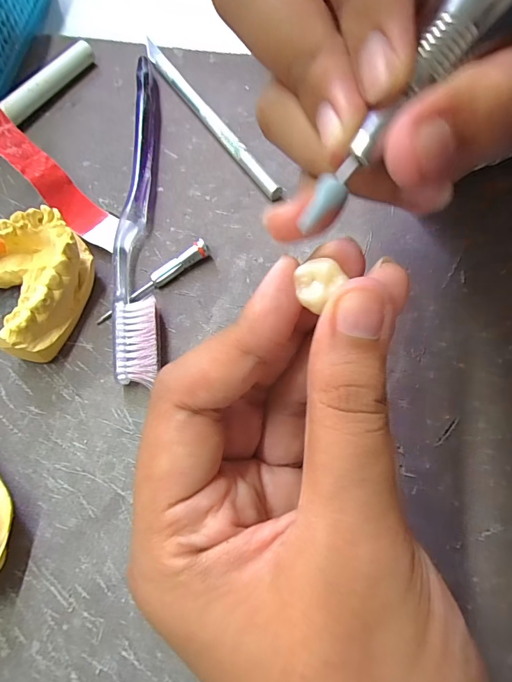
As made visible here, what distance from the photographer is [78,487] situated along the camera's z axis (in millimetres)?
161

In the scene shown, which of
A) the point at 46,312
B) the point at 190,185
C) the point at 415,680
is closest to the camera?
the point at 415,680

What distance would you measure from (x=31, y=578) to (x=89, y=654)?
0.033m

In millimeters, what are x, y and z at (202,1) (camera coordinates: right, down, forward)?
(-39, -246, 302)

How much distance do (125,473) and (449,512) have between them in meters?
0.125

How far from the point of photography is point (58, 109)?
0.232m

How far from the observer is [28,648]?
0.141 meters

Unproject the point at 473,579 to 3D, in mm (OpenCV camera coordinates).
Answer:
(78, 86, 151)

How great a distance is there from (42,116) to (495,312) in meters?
0.254

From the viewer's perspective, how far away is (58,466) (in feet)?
0.536

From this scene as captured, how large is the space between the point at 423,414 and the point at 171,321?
0.376 feet

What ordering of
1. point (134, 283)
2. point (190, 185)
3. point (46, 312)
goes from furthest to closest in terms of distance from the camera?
point (190, 185) > point (134, 283) > point (46, 312)

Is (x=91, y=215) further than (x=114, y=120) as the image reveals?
No

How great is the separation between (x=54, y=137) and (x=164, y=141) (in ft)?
0.191

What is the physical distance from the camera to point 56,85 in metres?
0.231

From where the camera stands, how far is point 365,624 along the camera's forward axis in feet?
0.242

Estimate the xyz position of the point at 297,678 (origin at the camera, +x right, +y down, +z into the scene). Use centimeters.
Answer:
(0.7, 6.0, 7.5)

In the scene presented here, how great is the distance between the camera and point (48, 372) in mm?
178

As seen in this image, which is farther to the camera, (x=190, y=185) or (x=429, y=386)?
(x=190, y=185)

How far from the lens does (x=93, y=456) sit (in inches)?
6.50

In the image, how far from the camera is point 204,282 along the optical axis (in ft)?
0.637

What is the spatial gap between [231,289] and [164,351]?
0.042 metres
